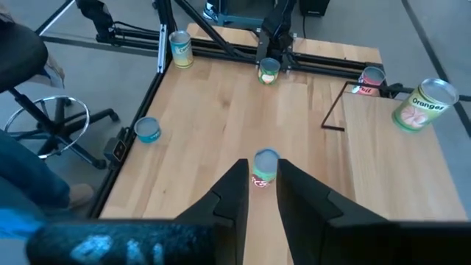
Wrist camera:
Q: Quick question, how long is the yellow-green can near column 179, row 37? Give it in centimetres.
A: 11.8 cm
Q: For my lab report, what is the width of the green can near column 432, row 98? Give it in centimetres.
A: 6.6 cm
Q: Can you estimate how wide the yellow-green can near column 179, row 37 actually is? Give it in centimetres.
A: 6.3 cm
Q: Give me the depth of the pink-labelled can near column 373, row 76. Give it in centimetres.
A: 72.9 cm
